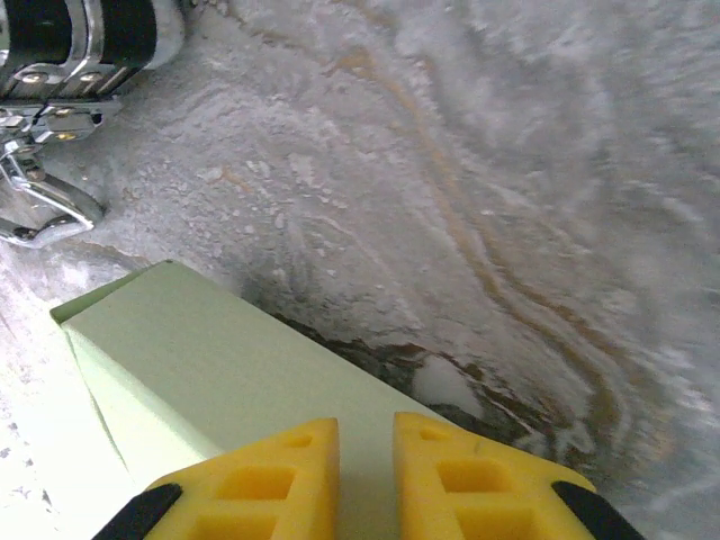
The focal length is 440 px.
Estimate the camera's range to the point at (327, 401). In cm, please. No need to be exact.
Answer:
11 centimeters
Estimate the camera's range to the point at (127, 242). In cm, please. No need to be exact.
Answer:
20 centimeters
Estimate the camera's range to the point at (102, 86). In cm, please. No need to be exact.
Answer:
13 centimeters
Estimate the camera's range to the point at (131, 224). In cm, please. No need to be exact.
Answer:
20 centimeters
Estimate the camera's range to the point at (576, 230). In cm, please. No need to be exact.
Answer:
9 centimeters
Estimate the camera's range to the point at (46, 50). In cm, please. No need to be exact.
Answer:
10 centimeters
